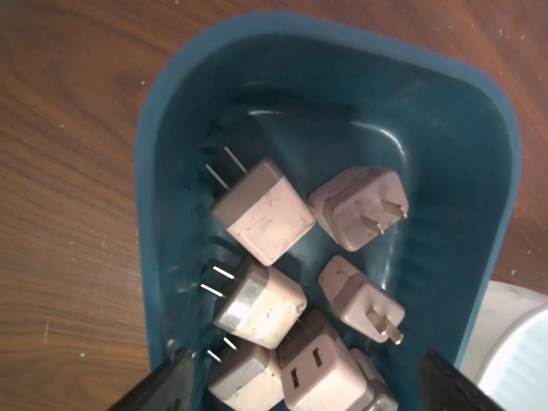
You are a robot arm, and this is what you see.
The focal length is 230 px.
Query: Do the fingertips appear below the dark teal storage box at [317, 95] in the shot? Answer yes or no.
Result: Yes
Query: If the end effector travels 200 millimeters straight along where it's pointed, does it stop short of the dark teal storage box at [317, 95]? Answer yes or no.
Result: No
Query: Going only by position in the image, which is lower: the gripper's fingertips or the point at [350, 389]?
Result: The point at [350, 389]
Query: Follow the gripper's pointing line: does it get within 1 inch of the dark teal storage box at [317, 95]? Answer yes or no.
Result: No
